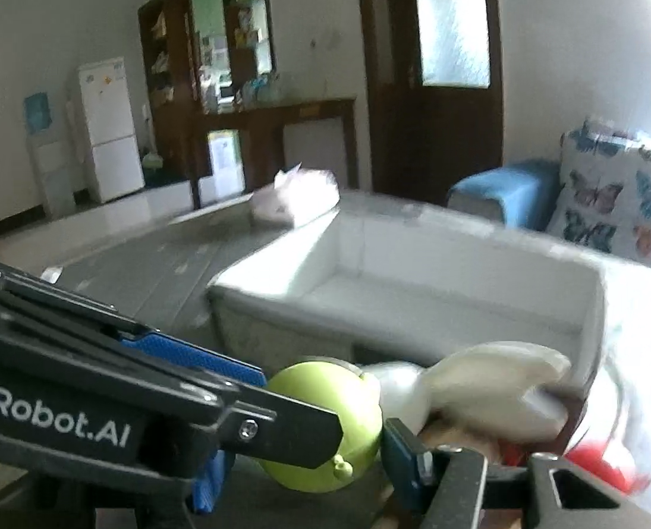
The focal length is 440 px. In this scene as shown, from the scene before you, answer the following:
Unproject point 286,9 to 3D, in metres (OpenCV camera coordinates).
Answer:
(-0.250, -1.794, 2.718)

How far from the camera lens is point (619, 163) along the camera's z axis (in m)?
1.32

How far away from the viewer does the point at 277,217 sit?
2.242 ft

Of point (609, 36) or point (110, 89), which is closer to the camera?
point (609, 36)

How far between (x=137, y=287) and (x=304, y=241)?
0.22 m

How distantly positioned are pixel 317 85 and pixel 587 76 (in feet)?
5.61

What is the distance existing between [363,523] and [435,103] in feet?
8.50

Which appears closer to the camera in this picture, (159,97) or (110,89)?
(110,89)

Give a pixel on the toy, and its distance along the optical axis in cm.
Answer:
[355,421], 12.6 cm

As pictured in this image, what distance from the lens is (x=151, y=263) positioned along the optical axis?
56.9 centimetres

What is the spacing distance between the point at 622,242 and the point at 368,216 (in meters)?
1.29

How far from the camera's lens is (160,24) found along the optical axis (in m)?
3.98

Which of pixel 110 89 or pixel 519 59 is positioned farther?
pixel 110 89

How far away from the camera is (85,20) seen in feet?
12.00

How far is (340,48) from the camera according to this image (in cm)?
254.3

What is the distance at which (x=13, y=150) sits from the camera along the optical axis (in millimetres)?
3580

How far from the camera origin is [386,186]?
2726mm

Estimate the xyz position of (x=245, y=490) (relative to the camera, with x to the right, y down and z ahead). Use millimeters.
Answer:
(-46, 129, 227)
